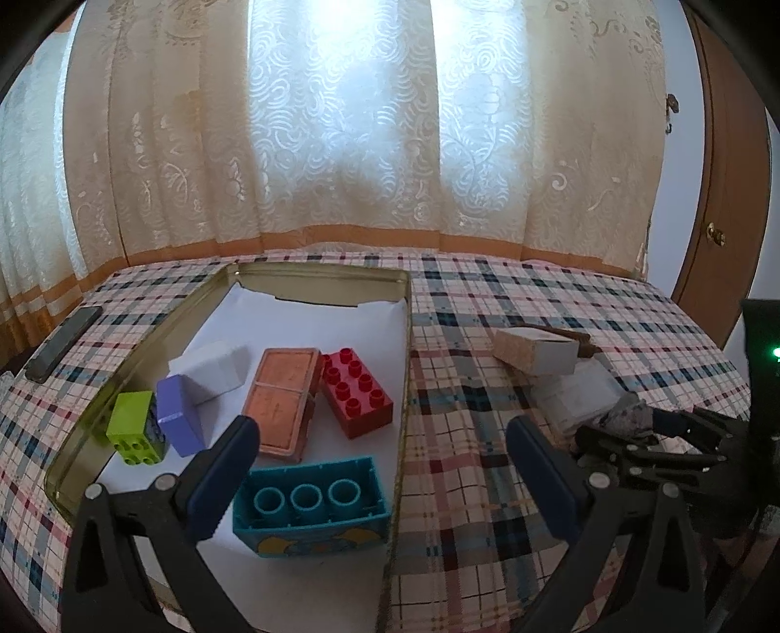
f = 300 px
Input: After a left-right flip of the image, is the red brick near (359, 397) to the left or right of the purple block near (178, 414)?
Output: Left.
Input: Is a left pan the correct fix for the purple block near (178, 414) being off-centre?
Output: Yes.
